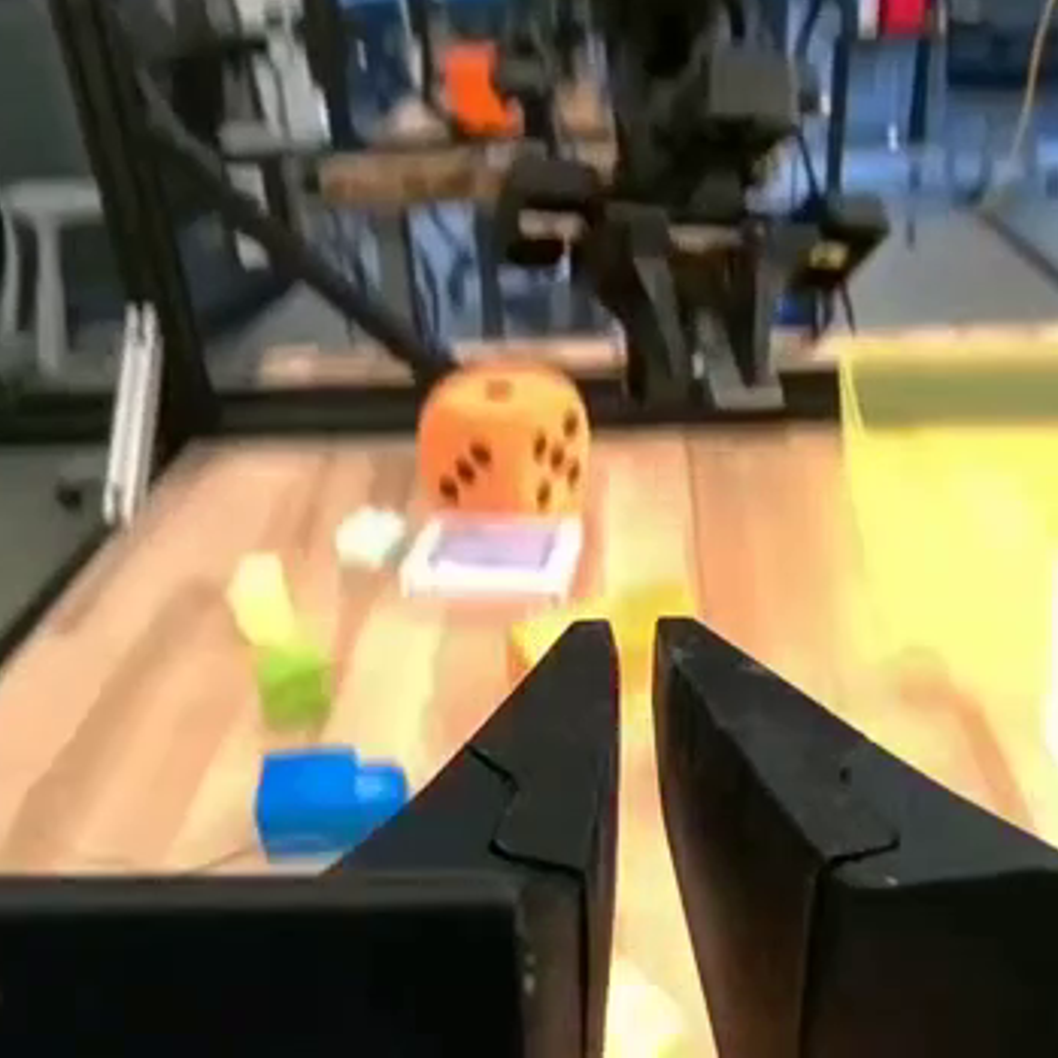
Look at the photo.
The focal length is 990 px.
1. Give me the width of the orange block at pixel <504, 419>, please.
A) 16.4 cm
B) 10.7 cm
B
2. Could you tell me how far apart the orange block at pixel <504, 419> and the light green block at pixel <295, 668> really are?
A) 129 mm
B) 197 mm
B
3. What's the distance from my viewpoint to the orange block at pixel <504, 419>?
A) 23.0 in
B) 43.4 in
A
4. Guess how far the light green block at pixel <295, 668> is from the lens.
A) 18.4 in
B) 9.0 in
A
